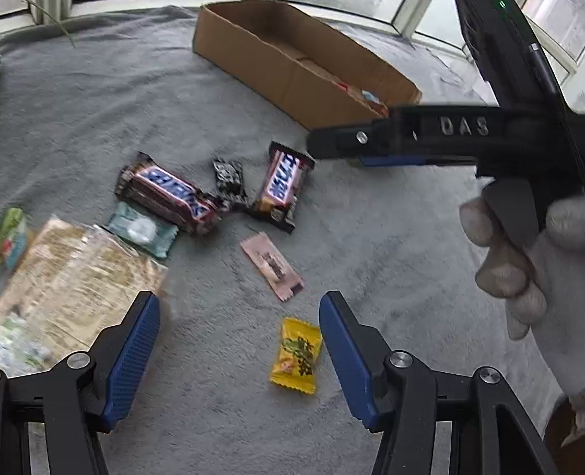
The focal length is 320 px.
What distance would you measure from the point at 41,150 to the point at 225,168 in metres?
0.151

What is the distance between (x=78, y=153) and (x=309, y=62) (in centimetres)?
34.2

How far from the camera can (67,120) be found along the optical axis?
21.1cm

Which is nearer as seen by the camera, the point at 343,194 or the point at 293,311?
the point at 293,311

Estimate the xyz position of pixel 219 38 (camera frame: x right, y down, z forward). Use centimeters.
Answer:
(-7.3, -21.7, 29.7)

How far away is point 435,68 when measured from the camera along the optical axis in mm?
723

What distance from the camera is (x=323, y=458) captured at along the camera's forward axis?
15.9cm

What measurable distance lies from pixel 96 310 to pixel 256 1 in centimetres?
43.2

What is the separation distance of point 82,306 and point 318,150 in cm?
14.5

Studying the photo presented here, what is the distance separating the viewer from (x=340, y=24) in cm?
60.6

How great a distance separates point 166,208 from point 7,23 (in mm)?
393

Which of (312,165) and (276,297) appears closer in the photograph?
(276,297)

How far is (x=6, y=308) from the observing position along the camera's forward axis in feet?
0.344

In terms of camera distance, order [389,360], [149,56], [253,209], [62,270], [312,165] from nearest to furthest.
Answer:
[389,360], [62,270], [253,209], [312,165], [149,56]

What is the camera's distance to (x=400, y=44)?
72.8 cm

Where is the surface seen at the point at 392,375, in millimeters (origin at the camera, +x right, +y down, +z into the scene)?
(27, 35, 75)

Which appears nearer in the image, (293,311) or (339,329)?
(339,329)

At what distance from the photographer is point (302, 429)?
16.5 cm

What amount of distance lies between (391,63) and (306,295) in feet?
1.866

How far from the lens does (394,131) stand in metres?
0.121

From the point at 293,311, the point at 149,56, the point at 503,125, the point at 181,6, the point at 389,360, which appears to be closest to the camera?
the point at 389,360

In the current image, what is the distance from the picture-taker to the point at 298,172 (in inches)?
9.68

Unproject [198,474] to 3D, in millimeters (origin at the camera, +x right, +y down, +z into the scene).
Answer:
(-43, 127, 131)
